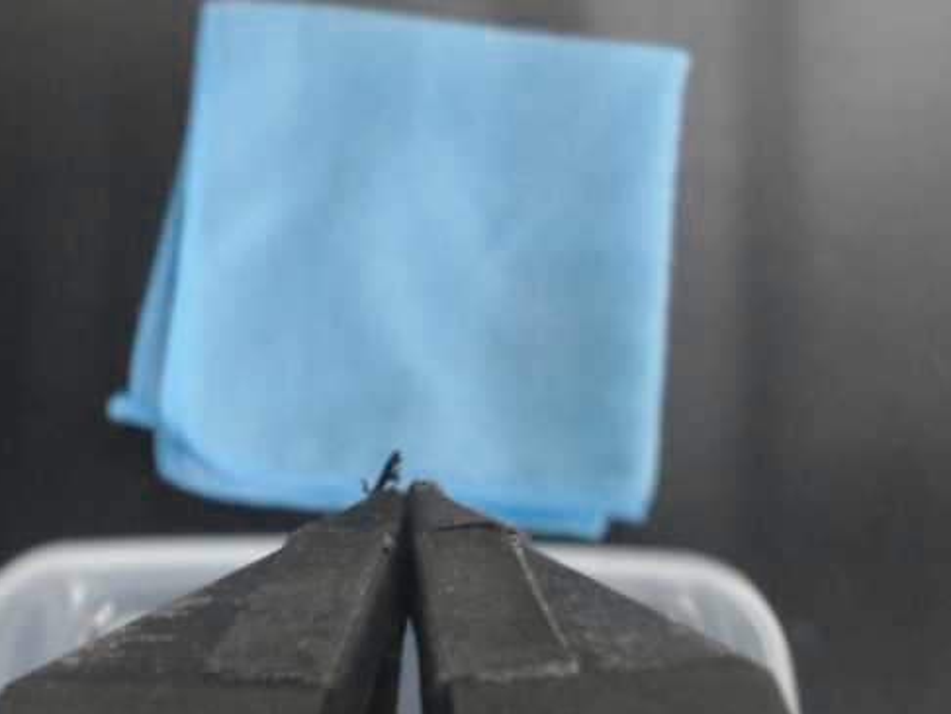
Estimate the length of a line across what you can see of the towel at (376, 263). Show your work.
True size ≈ 15.0 cm
Endpoints: (161, 241), (668, 294)
Size in the image = √((668 - 161)² + (294 - 241)²) = 510 px
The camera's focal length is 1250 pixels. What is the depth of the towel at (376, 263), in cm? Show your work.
Distance from the camera = focal length · true size / size in the image = 1250 · 15.0 / 510 = 36.8 cm
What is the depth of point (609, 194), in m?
0.369
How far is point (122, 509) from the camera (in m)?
0.353
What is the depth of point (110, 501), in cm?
35.3
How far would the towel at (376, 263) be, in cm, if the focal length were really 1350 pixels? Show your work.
Distance from the camera = focal length · true size / size in the image = 1350 · 15.0 / 510 = 39.7 cm
